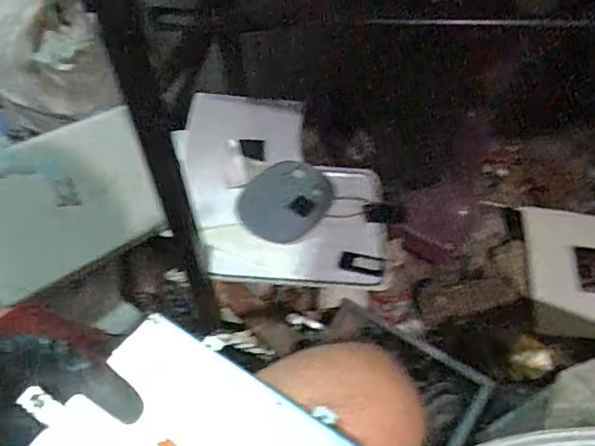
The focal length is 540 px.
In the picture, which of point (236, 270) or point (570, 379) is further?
point (236, 270)

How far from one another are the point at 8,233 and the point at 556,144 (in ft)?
3.628

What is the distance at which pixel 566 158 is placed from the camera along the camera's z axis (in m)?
1.190

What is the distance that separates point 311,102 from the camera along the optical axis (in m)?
1.004

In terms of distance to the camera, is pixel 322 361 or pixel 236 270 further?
pixel 236 270

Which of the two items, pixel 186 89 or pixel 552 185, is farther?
pixel 552 185

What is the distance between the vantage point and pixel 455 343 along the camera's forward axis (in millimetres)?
889

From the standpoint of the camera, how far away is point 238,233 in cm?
89.7

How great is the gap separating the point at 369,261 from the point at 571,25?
65.2 cm

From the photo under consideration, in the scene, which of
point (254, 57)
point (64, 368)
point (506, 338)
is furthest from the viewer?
point (506, 338)

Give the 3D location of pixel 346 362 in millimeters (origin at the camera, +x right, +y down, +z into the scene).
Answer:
(36, 101, 386)

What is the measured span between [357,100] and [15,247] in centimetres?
65.7

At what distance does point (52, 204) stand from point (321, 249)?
42.0cm

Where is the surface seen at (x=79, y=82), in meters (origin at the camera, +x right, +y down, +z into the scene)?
(-0.364, -0.235, 0.903)

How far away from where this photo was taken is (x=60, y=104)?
3.161 feet

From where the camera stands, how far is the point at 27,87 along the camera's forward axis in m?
0.962

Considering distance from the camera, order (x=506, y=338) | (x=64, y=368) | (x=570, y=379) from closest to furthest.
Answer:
(x=64, y=368) < (x=570, y=379) < (x=506, y=338)

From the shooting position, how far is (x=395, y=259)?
0.926 meters

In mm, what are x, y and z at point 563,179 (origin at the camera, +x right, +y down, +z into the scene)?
(596, -98, 1188)

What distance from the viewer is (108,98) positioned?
0.919m

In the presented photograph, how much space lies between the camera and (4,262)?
0.799 metres

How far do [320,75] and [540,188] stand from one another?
0.604m

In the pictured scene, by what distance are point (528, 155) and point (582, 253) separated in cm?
31.6
